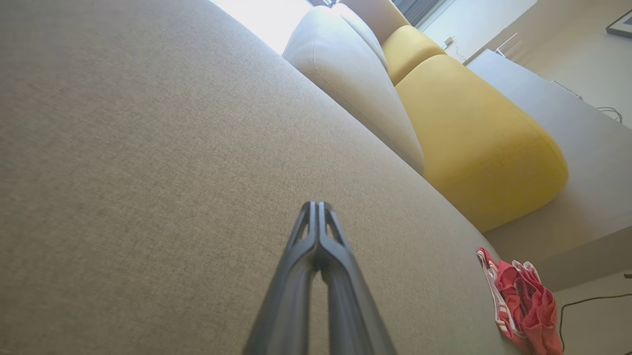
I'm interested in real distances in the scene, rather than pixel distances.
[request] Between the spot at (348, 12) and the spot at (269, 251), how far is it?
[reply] approx. 2457 millimeters
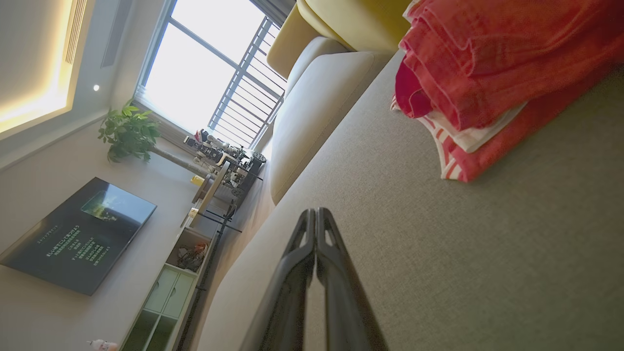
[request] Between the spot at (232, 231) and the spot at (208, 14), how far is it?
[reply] approx. 3059 millimeters
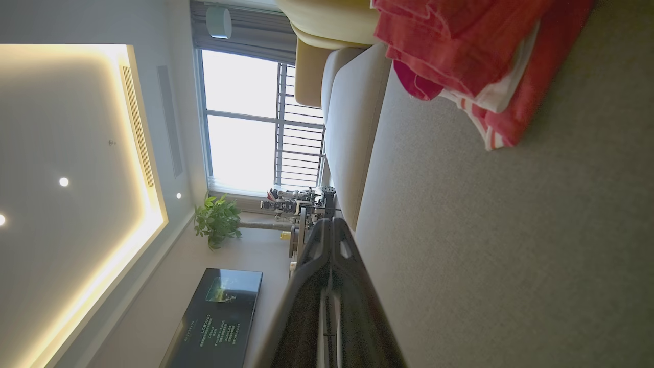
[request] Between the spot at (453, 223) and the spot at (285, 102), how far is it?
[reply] approx. 4114 millimeters
